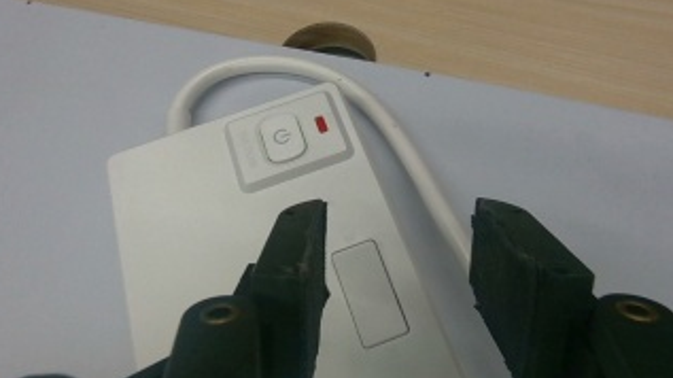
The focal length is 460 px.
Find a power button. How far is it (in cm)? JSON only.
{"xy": [279, 128], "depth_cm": 15.5}
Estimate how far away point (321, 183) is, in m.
0.149
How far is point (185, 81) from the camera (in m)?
0.202
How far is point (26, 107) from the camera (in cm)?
20.1
